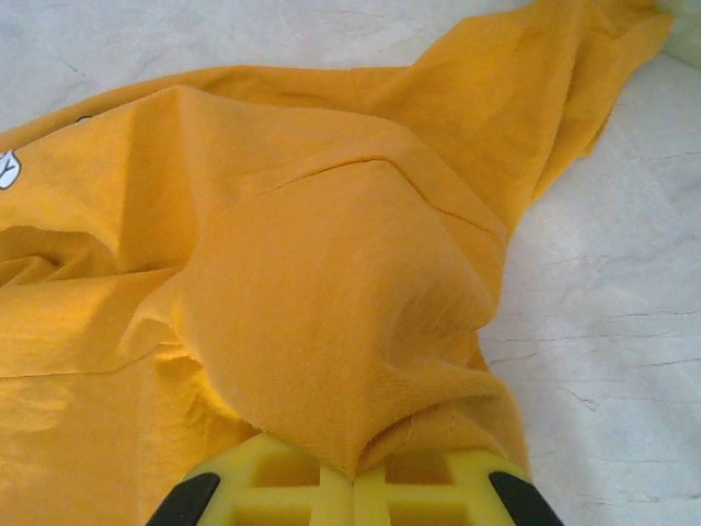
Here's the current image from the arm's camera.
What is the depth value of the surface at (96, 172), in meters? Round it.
0.22 meters.
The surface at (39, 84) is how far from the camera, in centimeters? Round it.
31 centimeters.
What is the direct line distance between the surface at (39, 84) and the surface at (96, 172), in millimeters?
152 millimeters.
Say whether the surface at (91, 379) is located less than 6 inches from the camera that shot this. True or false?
False.
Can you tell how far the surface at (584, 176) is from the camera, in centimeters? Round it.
24 centimeters.
